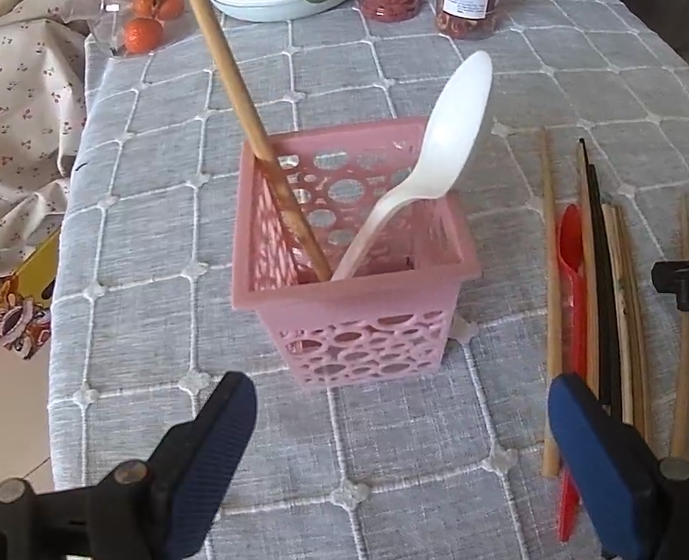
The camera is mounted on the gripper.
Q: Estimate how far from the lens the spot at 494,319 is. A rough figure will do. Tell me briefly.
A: Close to 228mm.
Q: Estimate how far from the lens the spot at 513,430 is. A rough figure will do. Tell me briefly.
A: Close to 197mm.
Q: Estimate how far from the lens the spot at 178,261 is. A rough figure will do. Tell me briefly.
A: Close to 265mm.
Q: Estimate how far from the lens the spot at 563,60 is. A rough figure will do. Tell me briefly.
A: Close to 336mm.
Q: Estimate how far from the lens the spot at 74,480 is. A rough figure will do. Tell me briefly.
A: Close to 201mm.
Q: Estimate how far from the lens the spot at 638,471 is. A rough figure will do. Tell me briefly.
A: Close to 67mm.
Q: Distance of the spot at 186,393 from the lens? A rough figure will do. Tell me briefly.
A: About 224mm.
